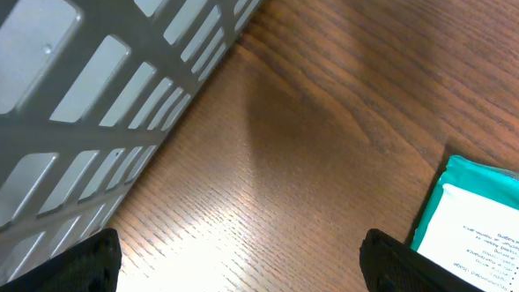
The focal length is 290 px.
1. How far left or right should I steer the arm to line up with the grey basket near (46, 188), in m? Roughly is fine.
0.07 m to the left.
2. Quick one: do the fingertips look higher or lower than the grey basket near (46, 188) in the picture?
The fingertips are lower in the picture.
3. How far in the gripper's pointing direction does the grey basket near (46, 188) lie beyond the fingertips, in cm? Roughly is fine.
Roughly 2 cm ahead of the tips.
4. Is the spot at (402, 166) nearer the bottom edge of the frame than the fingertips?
No.
